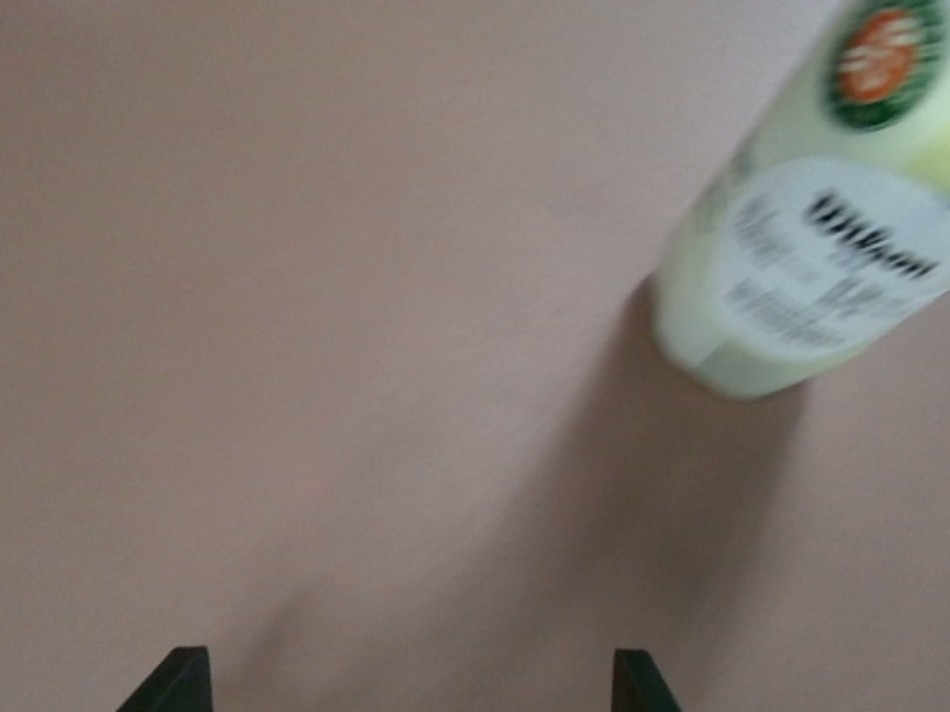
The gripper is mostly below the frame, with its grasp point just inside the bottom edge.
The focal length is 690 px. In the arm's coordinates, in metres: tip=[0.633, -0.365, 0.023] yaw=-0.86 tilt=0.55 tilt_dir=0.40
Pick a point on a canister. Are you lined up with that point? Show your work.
Canister: at (820, 194)
Where the gripper would land: (405, 693)
Offset right in the image: about 0.081 m
Offset up in the image: about 0.096 m
Image right, in the arm's axes = (cos(yaw), sin(yaw)) = (cos(-0.86), sin(-0.86)) = (0.652, -0.758)
Image up, in the arm's axes = (-sin(yaw), cos(yaw)) = (0.758, 0.652)
Move = offset right * image right + offset up * image up = 0.081 * (0.652, -0.758) + 0.096 * (0.758, 0.652) = (0.126, 0.001) m
Goal = tip + move = (0.633, -0.365) + (0.126, 0.001) = (0.759, -0.364) m
Length of the move = sqrt(0.126^2 + 0.001^2) = 0.126 m
Lined up (within 0.02 m)? 0.126 >= 0.02, so no
